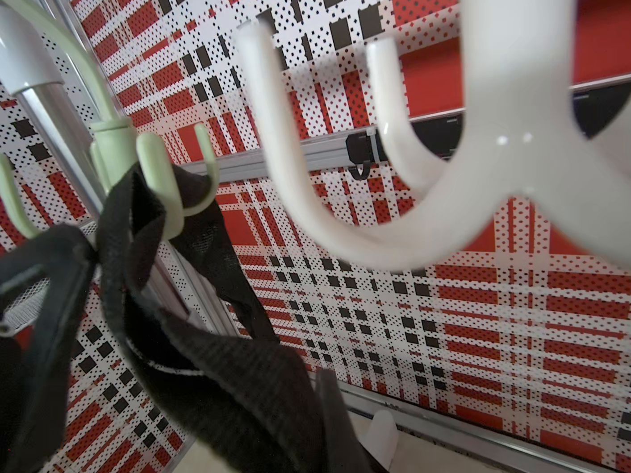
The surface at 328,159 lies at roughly 13.0 in from the camera.
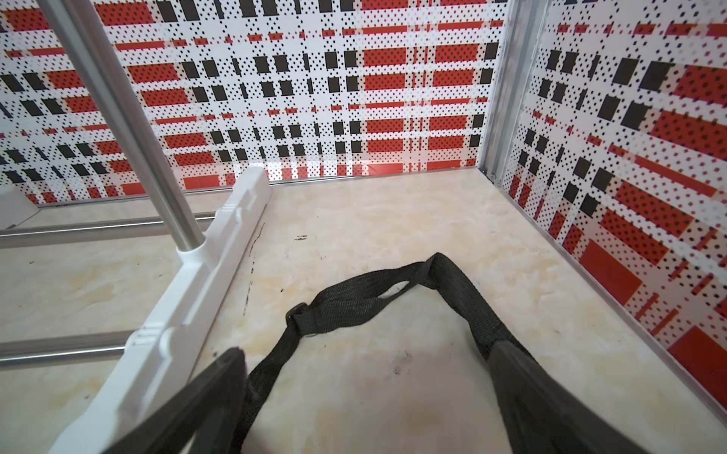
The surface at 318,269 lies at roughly 11.6 in from the camera.
